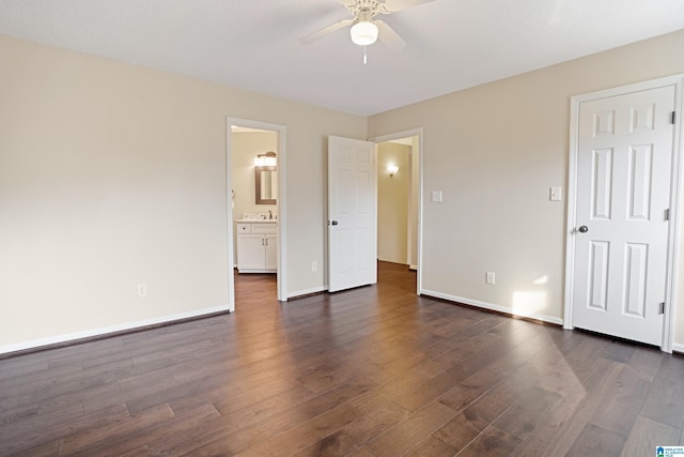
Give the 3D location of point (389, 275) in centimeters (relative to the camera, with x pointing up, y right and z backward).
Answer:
(-80, 80, -582)

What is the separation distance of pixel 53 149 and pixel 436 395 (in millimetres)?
3490

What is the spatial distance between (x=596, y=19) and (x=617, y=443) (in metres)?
2.66

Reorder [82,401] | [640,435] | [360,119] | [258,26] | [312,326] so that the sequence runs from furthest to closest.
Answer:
1. [360,119]
2. [312,326]
3. [258,26]
4. [82,401]
5. [640,435]

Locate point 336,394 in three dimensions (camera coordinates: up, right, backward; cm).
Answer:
(-104, -4, -215)

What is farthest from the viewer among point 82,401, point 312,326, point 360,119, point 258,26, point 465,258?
point 360,119

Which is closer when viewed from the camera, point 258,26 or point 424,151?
point 258,26

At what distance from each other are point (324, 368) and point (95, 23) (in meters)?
2.98

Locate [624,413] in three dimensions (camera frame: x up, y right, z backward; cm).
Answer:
(-104, 159, -194)

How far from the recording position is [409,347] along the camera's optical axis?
2.86 meters

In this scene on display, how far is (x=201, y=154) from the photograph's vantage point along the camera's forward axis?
362cm

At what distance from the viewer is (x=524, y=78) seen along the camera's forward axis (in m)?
3.44

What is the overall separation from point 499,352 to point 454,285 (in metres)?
1.45

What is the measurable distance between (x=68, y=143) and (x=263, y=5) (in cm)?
205

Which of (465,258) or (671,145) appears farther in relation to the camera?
(465,258)

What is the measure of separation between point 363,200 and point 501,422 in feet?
11.3

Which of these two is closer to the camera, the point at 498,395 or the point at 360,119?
the point at 498,395

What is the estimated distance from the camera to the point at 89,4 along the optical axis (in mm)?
2244

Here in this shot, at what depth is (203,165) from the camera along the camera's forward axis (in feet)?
11.9

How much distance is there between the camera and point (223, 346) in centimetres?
292

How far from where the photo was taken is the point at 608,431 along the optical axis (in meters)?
1.79

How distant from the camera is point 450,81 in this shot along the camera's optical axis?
12.1 feet

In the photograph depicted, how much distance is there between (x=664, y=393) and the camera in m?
2.14
